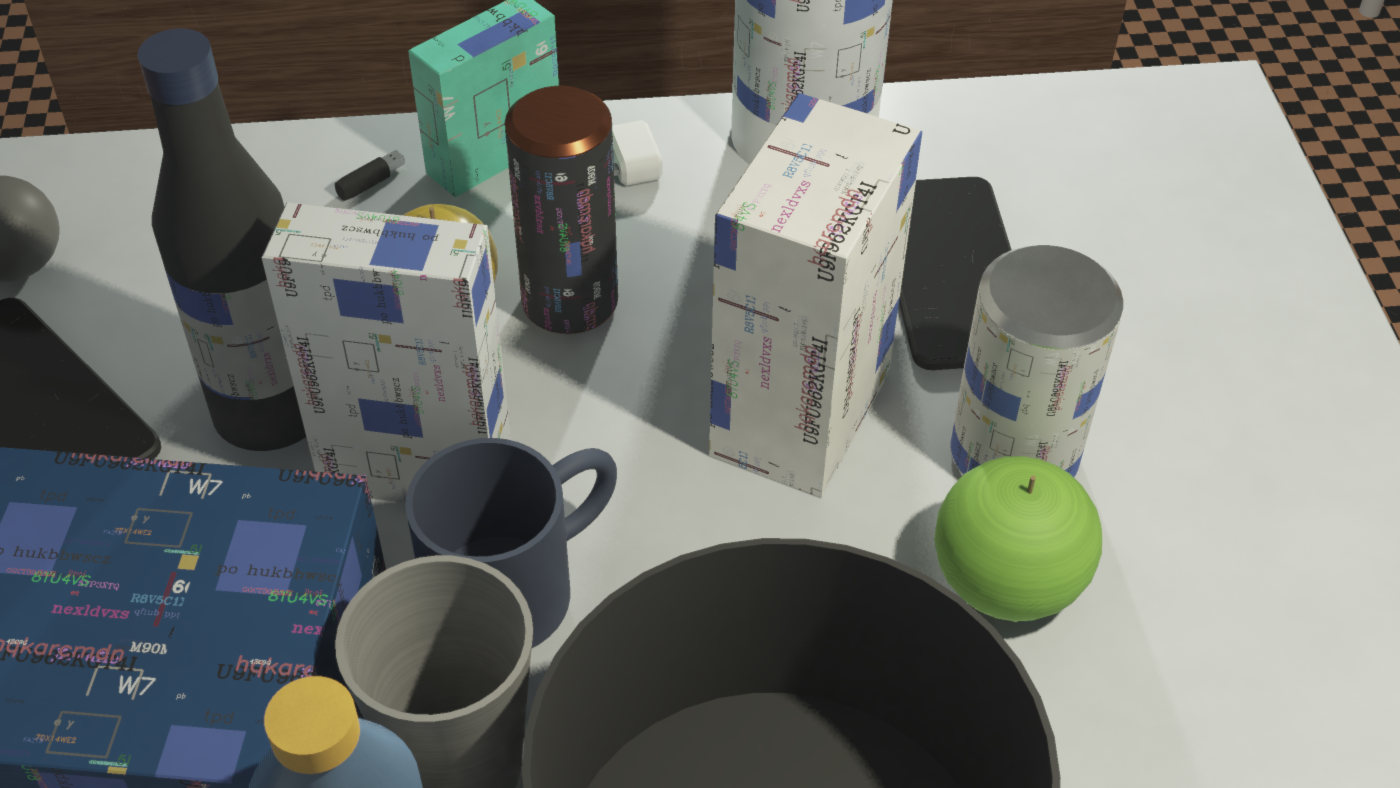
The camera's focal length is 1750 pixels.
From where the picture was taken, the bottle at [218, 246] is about 78.5 centimeters away.
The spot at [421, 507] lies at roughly 79.6 centimeters from the camera.
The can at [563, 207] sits 87.2 centimeters from the camera.
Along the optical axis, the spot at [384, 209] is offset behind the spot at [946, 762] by 24.1 centimeters.
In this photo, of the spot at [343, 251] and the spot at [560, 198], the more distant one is the spot at [560, 198].
